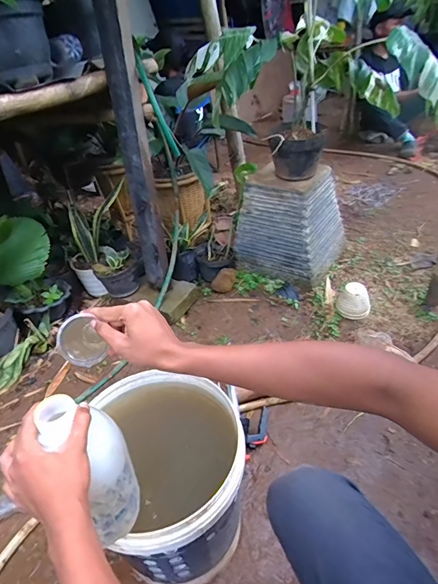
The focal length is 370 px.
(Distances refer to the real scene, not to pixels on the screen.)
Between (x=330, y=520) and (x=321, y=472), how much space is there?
0.300 ft

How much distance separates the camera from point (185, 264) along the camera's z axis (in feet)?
5.362

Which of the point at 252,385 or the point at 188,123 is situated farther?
the point at 188,123

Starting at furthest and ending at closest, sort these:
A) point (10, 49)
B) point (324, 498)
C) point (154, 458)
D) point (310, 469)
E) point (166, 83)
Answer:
point (166, 83), point (10, 49), point (154, 458), point (310, 469), point (324, 498)

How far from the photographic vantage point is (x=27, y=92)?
1014 millimetres

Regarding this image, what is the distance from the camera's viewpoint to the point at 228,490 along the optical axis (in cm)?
58.7

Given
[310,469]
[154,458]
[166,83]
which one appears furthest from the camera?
[166,83]

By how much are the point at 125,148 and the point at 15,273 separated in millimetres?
573

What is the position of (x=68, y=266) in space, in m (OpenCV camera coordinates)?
(-0.670, -0.114, 1.659)

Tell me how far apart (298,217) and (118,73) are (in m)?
0.795

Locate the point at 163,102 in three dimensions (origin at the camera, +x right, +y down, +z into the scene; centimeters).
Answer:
(-26.2, -89.9, 176.7)

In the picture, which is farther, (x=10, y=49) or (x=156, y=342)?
(x=10, y=49)

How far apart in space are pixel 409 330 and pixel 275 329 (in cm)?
47.9

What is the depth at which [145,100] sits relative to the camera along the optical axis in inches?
47.65

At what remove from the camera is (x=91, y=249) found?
1613 mm

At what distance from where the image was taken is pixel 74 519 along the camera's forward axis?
371 millimetres

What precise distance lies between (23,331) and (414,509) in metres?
1.381

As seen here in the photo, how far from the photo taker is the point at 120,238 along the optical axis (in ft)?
5.875

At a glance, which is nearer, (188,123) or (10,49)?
(10,49)

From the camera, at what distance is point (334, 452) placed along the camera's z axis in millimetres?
1015

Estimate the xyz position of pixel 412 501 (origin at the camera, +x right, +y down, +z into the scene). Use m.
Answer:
(0.467, 0.504, 0.898)

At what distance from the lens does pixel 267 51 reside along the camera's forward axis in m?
1.131

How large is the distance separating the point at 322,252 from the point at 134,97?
3.142ft
